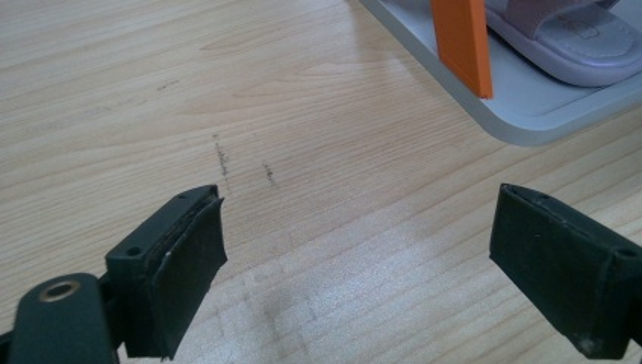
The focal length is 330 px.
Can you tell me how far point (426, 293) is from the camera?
0.436ft

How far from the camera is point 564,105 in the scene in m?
0.166

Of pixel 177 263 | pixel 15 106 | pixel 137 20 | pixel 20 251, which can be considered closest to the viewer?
pixel 177 263

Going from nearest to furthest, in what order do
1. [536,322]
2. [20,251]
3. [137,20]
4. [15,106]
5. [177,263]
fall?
[177,263], [536,322], [20,251], [15,106], [137,20]

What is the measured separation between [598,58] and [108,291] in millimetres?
221

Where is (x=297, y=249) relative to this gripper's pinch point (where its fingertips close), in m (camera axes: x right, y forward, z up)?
(-0.020, 0.032, -0.022)

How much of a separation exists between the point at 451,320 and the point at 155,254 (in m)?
0.112

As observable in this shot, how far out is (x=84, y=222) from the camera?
159 millimetres

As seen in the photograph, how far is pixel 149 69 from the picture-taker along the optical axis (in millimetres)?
215

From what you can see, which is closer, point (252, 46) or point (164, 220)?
point (164, 220)

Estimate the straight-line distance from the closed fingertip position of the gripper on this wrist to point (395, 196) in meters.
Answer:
0.050

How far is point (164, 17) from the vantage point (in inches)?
9.70

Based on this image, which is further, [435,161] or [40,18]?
[40,18]

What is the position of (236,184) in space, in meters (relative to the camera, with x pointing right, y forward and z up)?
(-0.042, 0.165, -0.001)

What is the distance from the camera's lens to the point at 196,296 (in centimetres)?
7.8

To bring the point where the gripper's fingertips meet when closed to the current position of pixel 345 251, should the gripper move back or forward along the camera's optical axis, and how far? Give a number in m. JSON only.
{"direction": "forward", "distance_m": 0.030}

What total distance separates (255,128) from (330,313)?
0.105 meters

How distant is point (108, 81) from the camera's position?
0.694ft

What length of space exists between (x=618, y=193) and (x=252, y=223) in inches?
6.68

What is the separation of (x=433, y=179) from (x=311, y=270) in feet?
0.240

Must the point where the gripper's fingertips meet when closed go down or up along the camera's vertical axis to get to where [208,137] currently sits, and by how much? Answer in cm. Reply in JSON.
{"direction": "up", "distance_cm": 3.2}

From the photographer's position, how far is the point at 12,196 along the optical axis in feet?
0.553

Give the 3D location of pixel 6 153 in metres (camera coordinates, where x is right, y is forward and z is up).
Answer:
(-0.177, 0.184, 0.016)

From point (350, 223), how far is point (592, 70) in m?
0.143

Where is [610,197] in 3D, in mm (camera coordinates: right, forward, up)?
(133, 149, -7)

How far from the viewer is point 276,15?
0.238 metres

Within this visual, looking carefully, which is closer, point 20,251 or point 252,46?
point 20,251
